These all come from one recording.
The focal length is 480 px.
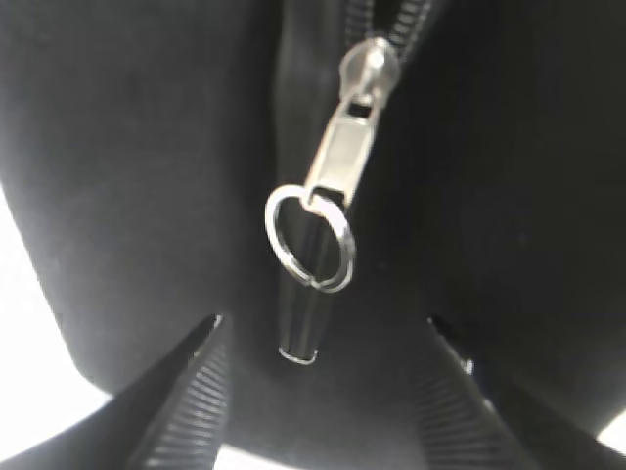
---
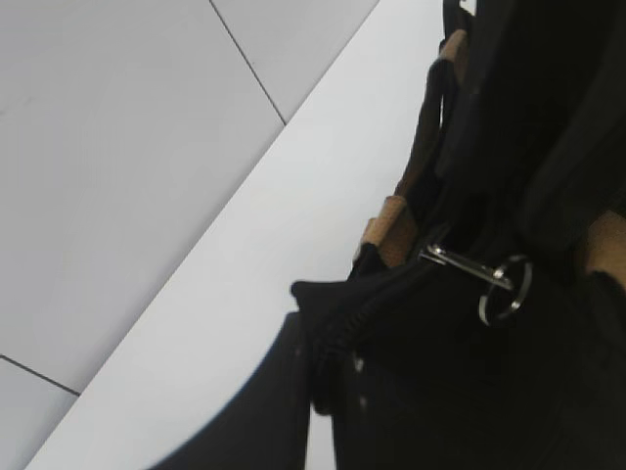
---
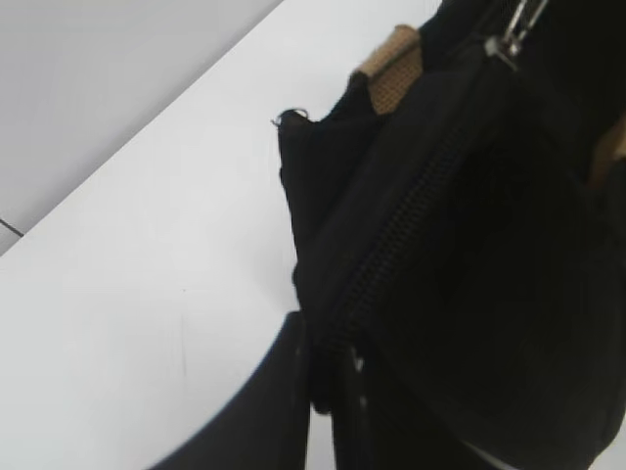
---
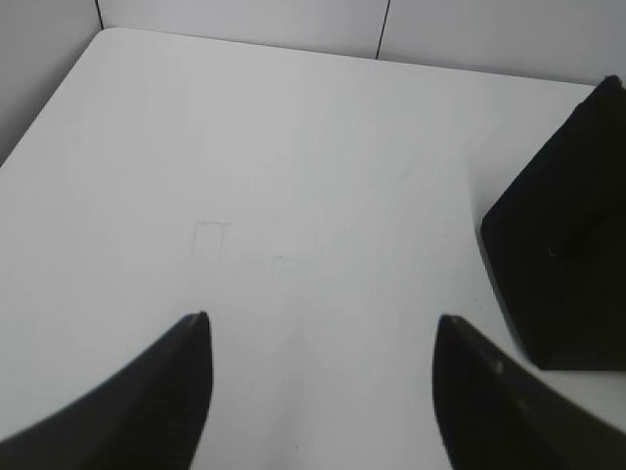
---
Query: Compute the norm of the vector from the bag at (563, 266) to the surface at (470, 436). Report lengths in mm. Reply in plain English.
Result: Best guess: 255 mm.
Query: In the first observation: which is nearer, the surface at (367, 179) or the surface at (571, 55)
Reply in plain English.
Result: The surface at (571, 55) is nearer.
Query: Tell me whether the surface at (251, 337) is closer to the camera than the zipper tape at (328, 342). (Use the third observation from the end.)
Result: No.
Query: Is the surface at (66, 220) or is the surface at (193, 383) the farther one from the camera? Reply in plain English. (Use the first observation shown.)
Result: The surface at (66, 220) is further away.
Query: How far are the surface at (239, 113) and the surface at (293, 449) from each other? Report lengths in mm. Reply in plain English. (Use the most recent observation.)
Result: Straight line: 358 mm.
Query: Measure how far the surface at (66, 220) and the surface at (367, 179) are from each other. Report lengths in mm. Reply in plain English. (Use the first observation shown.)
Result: approx 94 mm
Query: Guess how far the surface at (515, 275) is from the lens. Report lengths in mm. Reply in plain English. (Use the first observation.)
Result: Somewhere near 112 mm.
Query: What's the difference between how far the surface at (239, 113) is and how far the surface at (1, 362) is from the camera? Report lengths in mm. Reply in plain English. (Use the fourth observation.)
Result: 219 mm.
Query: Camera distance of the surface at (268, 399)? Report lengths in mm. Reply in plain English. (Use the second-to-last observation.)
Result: Around 80 mm.
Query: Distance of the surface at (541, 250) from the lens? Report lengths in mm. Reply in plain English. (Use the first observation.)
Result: The depth is 108 mm.
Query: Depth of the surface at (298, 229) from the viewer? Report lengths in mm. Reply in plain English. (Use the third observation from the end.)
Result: Its depth is about 456 mm.
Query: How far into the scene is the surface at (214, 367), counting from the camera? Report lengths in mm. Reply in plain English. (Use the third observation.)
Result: It's roughly 279 mm from the lens.
